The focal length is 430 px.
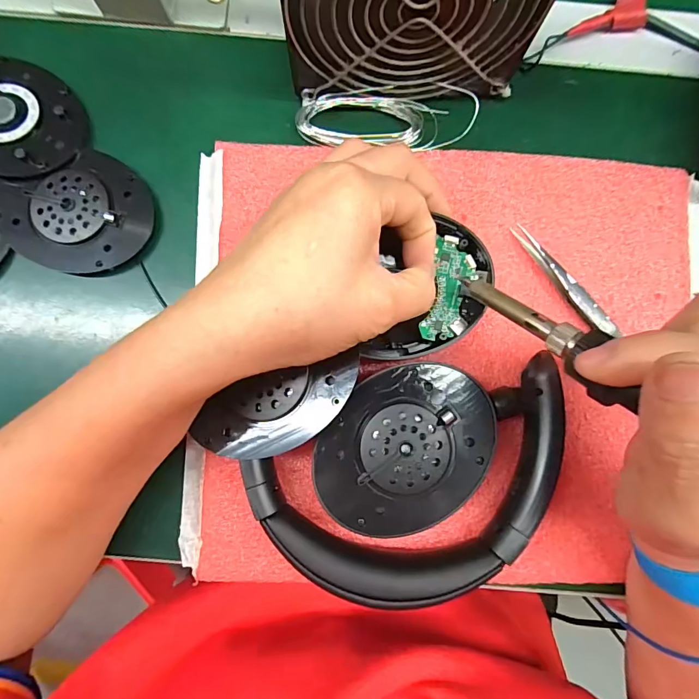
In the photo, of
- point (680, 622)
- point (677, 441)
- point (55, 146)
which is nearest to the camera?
point (677, 441)

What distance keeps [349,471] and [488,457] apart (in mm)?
65

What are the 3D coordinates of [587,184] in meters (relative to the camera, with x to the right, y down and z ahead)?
(0.133, -0.092, 0.238)

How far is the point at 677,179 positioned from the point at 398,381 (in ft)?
0.647

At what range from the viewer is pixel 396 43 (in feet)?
0.673

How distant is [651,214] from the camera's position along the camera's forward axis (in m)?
0.238

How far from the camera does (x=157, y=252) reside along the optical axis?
0.786 feet

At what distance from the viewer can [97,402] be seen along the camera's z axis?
0.503 feet

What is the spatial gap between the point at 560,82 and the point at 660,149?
0.070m

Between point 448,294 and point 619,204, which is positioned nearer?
point 448,294

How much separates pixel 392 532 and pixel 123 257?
0.661 ft

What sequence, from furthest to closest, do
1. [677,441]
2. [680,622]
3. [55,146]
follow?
[55,146] > [680,622] > [677,441]

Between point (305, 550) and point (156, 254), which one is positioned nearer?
point (305, 550)

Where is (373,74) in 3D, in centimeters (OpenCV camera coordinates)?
(1.2, -14.4, 22.5)

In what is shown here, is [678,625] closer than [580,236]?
Yes

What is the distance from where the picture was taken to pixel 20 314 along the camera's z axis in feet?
0.775

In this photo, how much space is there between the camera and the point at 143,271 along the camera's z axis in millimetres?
239

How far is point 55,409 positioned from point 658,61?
362 millimetres

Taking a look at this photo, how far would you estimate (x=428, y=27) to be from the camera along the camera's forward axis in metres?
0.197

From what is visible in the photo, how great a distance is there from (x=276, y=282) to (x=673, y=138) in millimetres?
260

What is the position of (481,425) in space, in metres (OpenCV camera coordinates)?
(0.062, 0.036, 0.203)

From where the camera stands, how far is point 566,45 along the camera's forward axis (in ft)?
0.814

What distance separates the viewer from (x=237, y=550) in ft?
0.726
